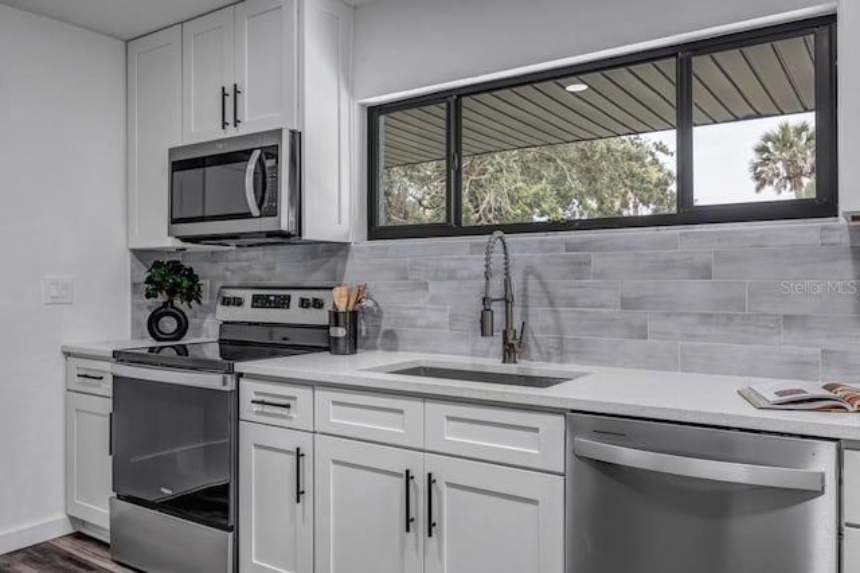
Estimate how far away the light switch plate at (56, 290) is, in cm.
319.9
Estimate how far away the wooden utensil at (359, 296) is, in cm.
277.7
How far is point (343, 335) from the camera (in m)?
2.711
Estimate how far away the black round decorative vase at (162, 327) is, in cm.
339.0
